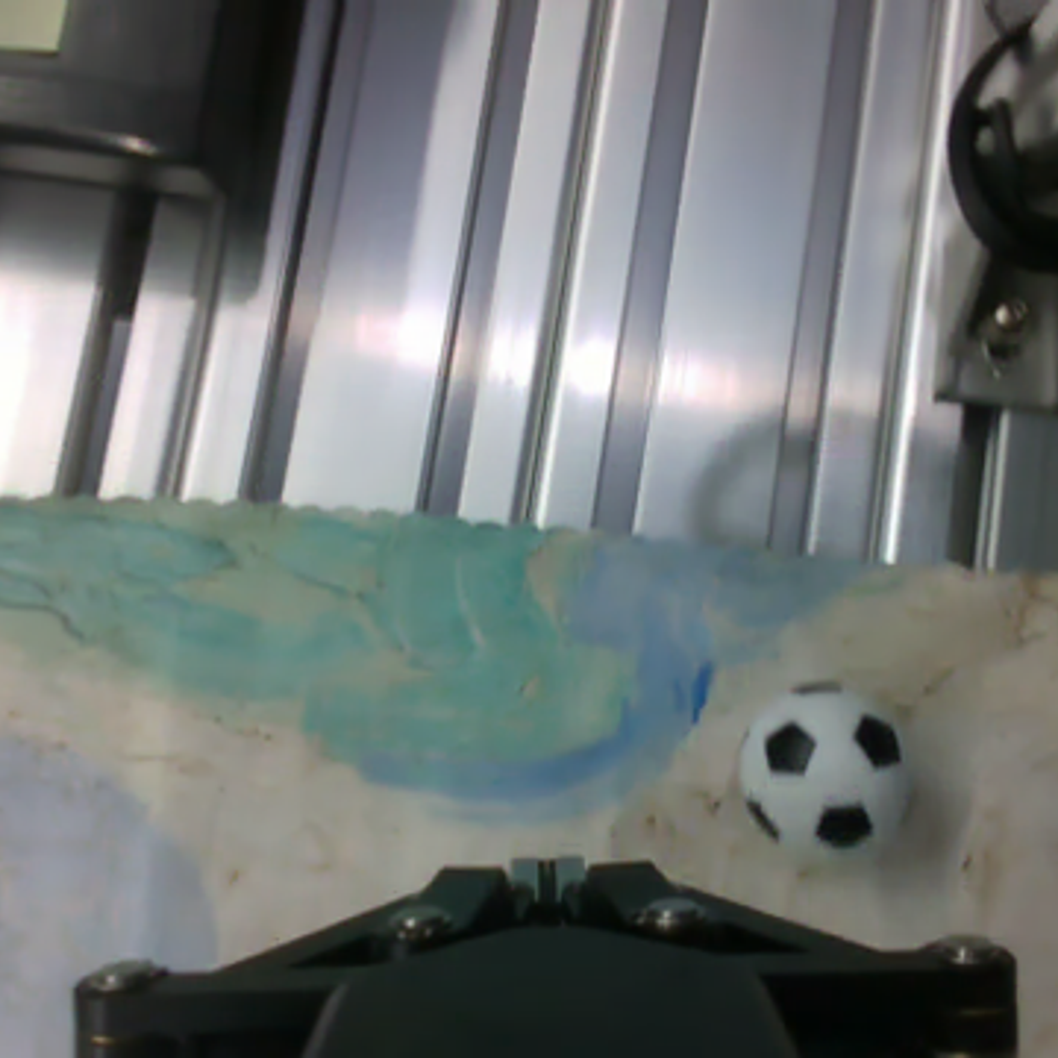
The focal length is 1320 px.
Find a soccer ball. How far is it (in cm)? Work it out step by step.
Position in the image: (827, 780)
Opposite edges: (824, 686), (824, 856)
Apparent size = 856 - 686 = 170 px
Physical size ≈ 3.3 cm
Distance from the camera = focal length * physical size / apparent size = 1320 * 3.3 / 170 = 25.6 cm
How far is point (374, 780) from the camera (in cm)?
28.4
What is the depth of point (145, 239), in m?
0.304
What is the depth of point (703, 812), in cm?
28.5
